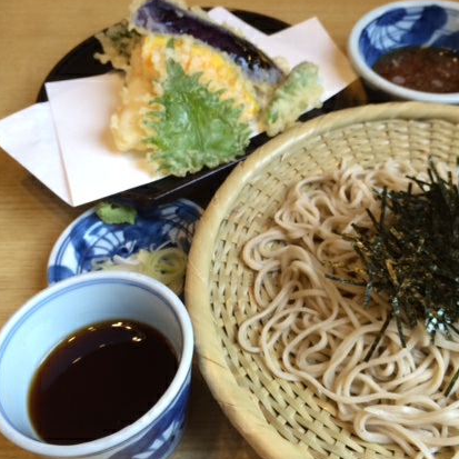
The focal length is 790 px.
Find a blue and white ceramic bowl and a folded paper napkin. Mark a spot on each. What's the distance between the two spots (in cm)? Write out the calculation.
Blue and white ceramic bowl: at (437, 35), depth ≈ 48.5 cm
Folded paper napkin: at (93, 101), depth ≈ 44.4 cm
Gap in the image plane ≈ 20.6 cm
Depth gap = 48.5 - 44.4 = 4.1 cm
Straight-line distance = √(gap in the image plane² + depth gap²) = √(20.6² + 4.1²) = 21.0 cm
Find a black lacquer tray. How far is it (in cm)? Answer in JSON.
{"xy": [206, 176], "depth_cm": 40.2}
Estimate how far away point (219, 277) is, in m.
0.358
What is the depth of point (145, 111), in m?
0.409
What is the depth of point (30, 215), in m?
0.415
